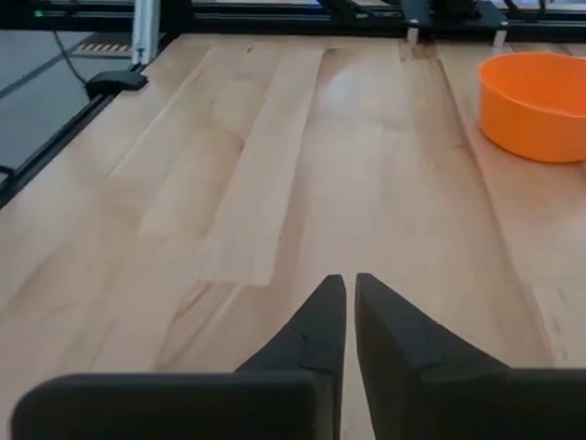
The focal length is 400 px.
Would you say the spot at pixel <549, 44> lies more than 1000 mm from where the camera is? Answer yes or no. No.
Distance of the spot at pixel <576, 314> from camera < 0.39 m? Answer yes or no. Yes.
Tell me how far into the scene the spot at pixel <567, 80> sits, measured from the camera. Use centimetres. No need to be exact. From the lens, the spot at pixel <567, 80> is about 33 cm away.
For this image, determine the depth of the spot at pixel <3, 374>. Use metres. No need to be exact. The estimated depth of the spot at pixel <3, 374> from the camera is 0.19 m.
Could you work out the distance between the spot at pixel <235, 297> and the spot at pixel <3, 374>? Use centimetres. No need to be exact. Straight-line distance, the spot at pixel <235, 297> to the spot at pixel <3, 374>: 11 cm.
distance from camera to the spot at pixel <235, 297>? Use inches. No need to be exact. The spot at pixel <235, 297> has a depth from the camera of 8 in.
